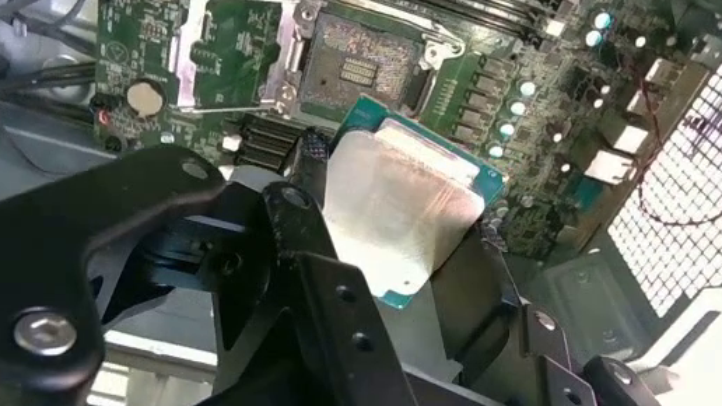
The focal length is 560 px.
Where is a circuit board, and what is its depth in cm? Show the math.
Position in the image: (498, 21)
Edge pixels: (97, 80), (634, 80)
Size in pixels = 634 − 97 = 537 px
Real size ≈ 30.3 cm
Depth = focal length × real size / size in pixels = 560 × 30.3 / 537 = 31.6 cm
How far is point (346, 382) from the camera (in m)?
0.069
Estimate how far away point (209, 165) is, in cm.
10.6
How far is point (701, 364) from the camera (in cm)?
24.8
